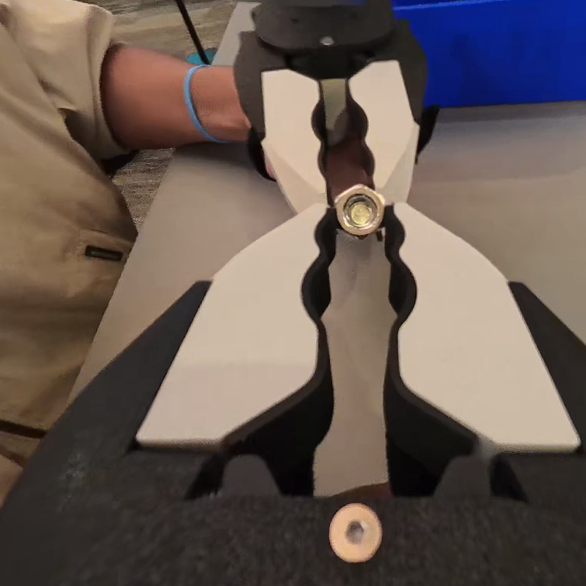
Input: How far does point [198, 56] lie from the point of view of this shot (centimeters)?
Output: 211.5 centimeters
Input: Camera distance of point [562, 288] (centimeters)?
Output: 24.6 centimeters
Input: Which would the camera see as farther away: point [19, 65] or point [428, 22]?
Output: point [19, 65]
Input: depth of point [22, 115]
(in centimeters)
Output: 36.2 centimeters
Input: What's the distance to point [1, 319] from the camera position (centimeters)?
Output: 34.6 centimeters
